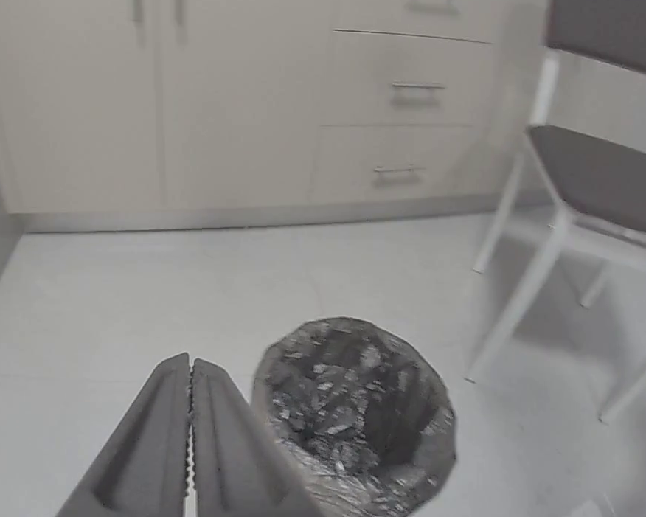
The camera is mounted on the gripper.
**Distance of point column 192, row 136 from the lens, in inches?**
30.9 in

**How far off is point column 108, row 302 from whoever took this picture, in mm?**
764 mm

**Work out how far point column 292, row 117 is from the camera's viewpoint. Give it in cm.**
83.7 cm

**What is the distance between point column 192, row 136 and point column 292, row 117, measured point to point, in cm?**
23.2 cm

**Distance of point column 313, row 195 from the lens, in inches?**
39.6 in

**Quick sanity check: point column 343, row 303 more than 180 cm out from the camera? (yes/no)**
no

